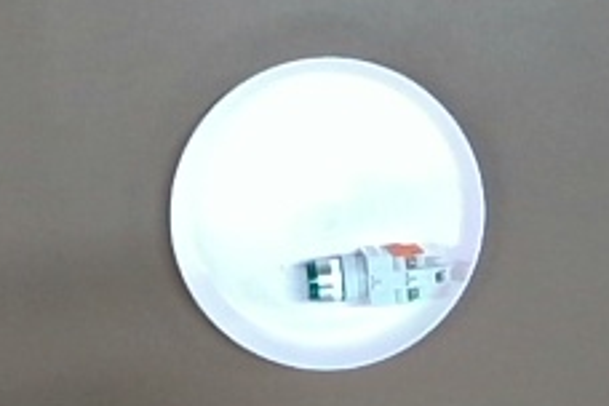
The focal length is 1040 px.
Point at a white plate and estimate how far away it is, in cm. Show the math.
Location: (329, 153)
Endpoints: (172, 215), (484, 215)
Span in pixels = 484 - 172 = 312 px
Real span ≈ 18.6 cm
Distance = focal length · real span / span in pixels = 1040 · 18.6 / 312 = 62.0 cm
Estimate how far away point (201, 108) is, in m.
0.619
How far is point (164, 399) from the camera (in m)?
0.636
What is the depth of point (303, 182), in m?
0.619
